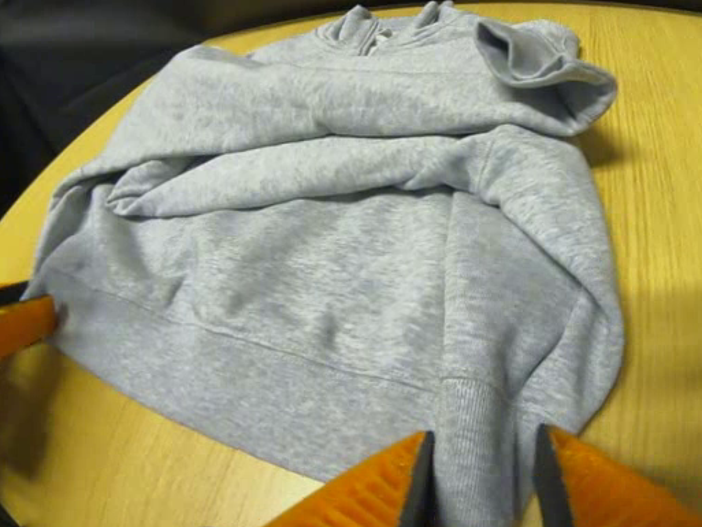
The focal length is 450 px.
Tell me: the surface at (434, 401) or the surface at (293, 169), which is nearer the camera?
The surface at (434, 401) is nearer the lens.
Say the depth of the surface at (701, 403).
The camera is 4.4 inches from the surface at (701, 403).
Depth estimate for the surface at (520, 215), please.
Somewhere near 6.9 inches.
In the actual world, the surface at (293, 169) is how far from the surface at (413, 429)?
About 6.5 inches, straight-line.
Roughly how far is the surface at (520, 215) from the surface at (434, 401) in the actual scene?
About 3.8 inches.
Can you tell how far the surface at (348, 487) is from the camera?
It's about 4.2 inches away.
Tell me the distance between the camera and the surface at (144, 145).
11.4 inches.
